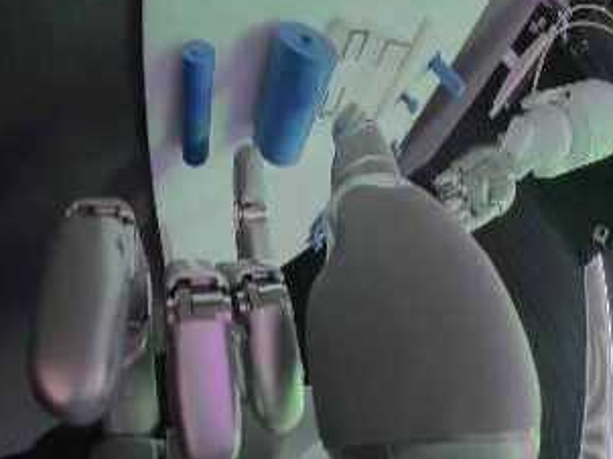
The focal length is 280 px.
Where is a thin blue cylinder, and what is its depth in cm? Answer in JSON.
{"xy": [197, 102], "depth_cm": 10.2}
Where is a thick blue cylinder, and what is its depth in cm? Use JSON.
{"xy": [283, 92], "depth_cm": 12.5}
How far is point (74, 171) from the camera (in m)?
0.094
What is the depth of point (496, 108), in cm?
145.2
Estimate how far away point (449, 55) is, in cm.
29.2
